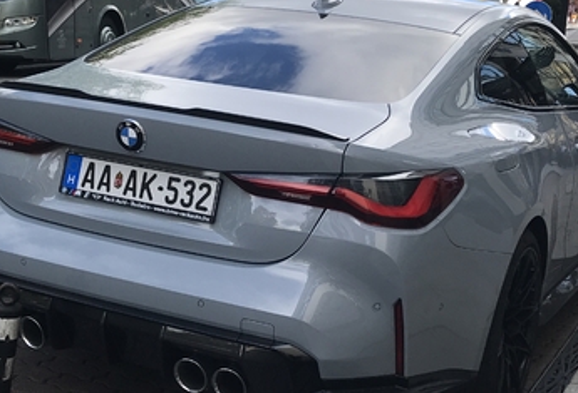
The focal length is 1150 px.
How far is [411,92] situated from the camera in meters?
3.81

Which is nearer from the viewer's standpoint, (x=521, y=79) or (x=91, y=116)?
(x=91, y=116)

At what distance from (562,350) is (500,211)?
1477 millimetres

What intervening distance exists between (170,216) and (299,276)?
1.52 feet

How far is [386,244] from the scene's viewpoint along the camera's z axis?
327 centimetres

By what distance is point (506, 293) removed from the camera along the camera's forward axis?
152 inches

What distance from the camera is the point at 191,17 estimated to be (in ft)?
15.5

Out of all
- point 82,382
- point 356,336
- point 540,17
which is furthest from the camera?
point 540,17

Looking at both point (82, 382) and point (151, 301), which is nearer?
point (151, 301)

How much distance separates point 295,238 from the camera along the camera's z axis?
330cm

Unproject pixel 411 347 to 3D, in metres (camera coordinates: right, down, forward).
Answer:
(0.36, 0.44, 3.39)

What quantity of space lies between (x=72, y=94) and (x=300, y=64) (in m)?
0.82

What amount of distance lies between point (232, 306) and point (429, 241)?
60 cm

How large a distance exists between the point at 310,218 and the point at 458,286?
0.55 meters

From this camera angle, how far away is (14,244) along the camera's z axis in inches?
145

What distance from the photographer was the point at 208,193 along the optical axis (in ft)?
11.2

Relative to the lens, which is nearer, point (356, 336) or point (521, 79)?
point (356, 336)

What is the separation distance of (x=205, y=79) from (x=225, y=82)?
0.09 meters

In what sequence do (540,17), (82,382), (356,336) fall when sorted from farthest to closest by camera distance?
(540,17), (82,382), (356,336)

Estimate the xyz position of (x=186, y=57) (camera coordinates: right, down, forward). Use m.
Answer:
(-0.37, -0.51, 4.19)

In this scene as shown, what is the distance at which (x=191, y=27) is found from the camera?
4557 mm

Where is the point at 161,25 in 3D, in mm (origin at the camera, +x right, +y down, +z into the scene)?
(-527, -707, 4740)

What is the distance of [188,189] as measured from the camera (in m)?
3.45
